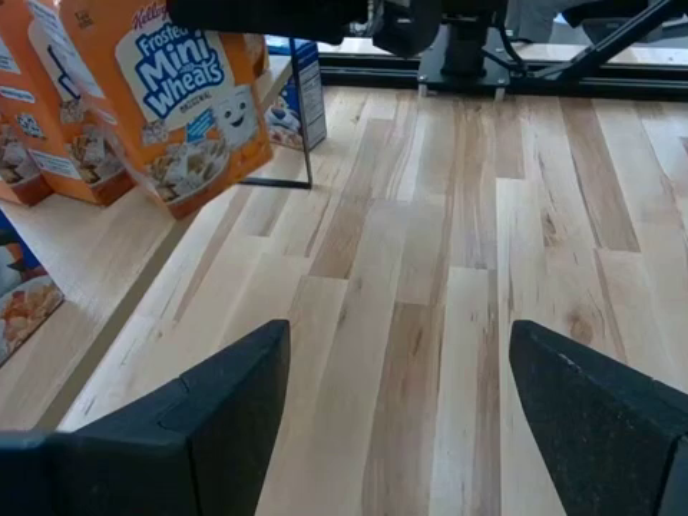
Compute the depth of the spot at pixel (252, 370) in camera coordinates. From where the picture was taken, the spot at pixel (252, 370) is about 8.1 cm away.
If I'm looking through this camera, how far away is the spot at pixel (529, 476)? Looking through the camera, the spot at pixel (529, 476) is about 29.2 cm away.
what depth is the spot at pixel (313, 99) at Along the camera's viewing axis, the spot at pixel (313, 99) is 54.2 cm out.
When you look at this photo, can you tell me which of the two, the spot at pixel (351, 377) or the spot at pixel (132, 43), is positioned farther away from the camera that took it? Between the spot at pixel (351, 377) and the spot at pixel (132, 43), the greater distance from the camera belongs to the spot at pixel (351, 377).
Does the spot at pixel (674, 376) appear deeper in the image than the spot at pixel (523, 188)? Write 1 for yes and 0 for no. 0
